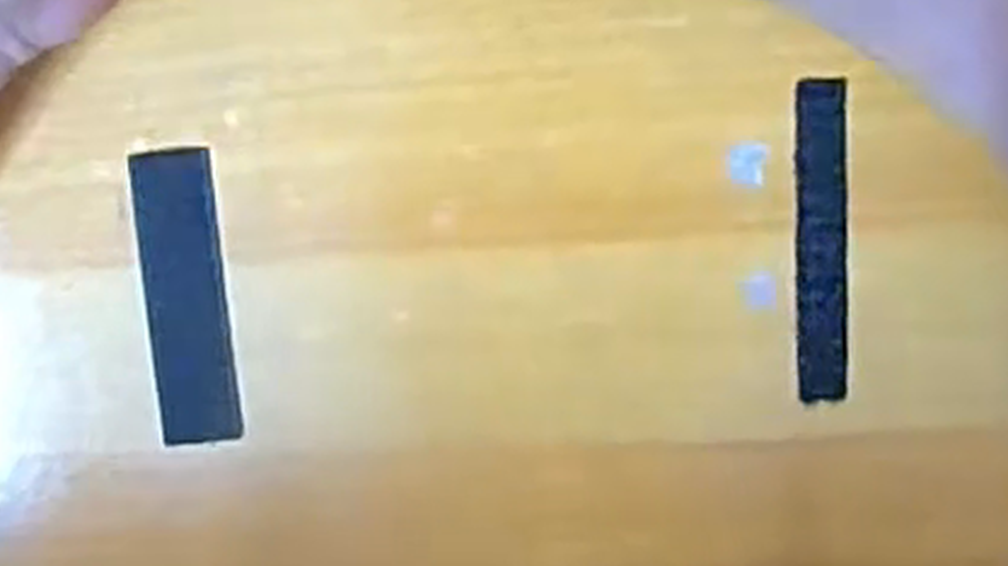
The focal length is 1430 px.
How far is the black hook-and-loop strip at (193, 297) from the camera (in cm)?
33.6
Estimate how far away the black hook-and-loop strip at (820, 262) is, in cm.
31.8
